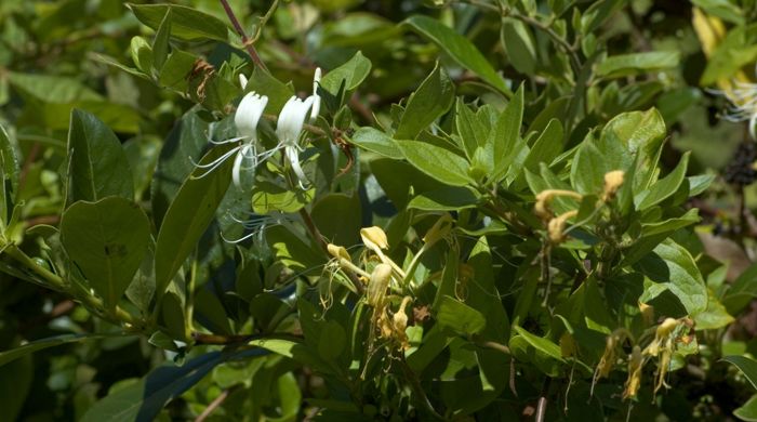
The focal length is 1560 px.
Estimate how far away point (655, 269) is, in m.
0.652
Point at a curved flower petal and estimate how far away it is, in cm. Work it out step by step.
Position in the image: (316, 95)
Edges: (313, 121), (317, 67)
Size in the image = √((317 - 313)² + (121 - 67)²) = 54 px
True size ≈ 2.3 cm
Distance from the camera = focal length · true size / size in the image = 1560 · 2.3 / 54 = 66.4 cm
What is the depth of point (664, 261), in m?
0.656
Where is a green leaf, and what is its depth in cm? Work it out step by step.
Position in the image: (189, 216)
Edges: (156, 293), (226, 146)
Size in the image = √((226 - 156)² + (293 - 146)²) = 163 px
True size ≈ 7.3 cm
Distance from the camera = focal length · true size / size in the image = 1560 · 7.3 / 163 = 69.9 cm
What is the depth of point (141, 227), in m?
0.688
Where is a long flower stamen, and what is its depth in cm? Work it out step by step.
Position in the image: (214, 162)
Edges: (193, 176), (241, 147)
Size in the image = √((241 - 193)² + (176 - 147)²) = 56 px
True size ≈ 2.5 cm
Distance from the camera = focal length · true size / size in the image = 1560 · 2.5 / 56 = 69.6 cm
